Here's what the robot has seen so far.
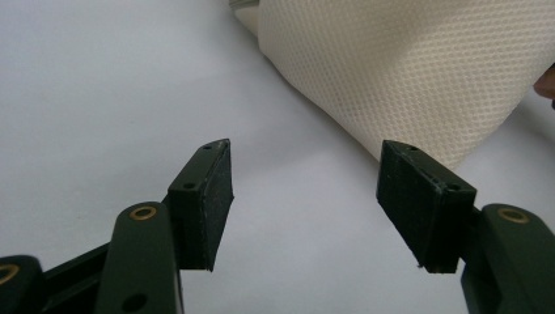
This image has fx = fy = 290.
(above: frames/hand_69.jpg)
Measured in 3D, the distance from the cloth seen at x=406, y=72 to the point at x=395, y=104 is 22 millimetres.
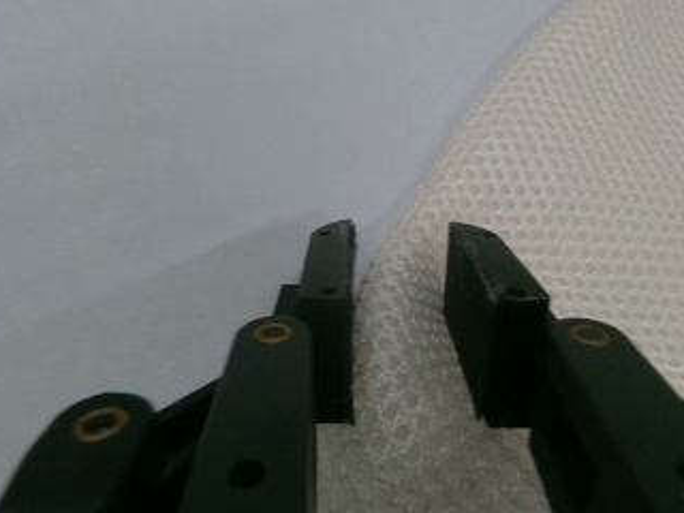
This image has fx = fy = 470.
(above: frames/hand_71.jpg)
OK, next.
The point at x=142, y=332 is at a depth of 108 millimetres.
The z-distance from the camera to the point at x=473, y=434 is 93 millimetres.
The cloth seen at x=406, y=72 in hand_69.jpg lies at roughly 193 millimetres from the camera.
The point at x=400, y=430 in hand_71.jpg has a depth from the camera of 90 millimetres.
